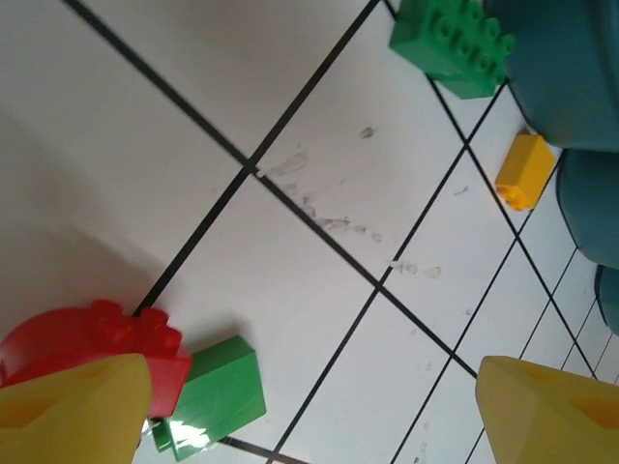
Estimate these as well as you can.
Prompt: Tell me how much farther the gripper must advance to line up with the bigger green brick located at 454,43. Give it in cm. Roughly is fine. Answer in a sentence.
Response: To be level with the bigger green brick located at 454,43, the gripper must still advance 12 centimetres.

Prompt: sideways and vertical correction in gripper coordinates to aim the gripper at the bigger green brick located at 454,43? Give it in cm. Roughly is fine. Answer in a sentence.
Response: The alignment correction needed for the bigger green brick located at 454,43 in the tool frame is 6 centimetres right and 7 centimetres up.

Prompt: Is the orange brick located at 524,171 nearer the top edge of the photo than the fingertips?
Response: Yes.

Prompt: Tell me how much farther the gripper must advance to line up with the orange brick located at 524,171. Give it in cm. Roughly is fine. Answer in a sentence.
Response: To be level with the orange brick located at 524,171, the gripper must still advance 16 centimetres.

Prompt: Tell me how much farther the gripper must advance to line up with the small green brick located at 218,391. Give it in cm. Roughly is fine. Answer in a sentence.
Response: To be level with the small green brick located at 218,391, the gripper must still advance 4 centimetres.

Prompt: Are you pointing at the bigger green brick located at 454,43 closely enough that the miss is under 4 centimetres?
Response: No.

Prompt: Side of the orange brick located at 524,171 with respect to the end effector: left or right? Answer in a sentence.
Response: The side of the gripper that the orange brick located at 524,171 is on is the right.

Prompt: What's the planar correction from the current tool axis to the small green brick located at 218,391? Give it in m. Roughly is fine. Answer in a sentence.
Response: The alignment correction needed for the small green brick located at 218,391 in the gripper frame is 0.04 metres left and 0.05 metres down.

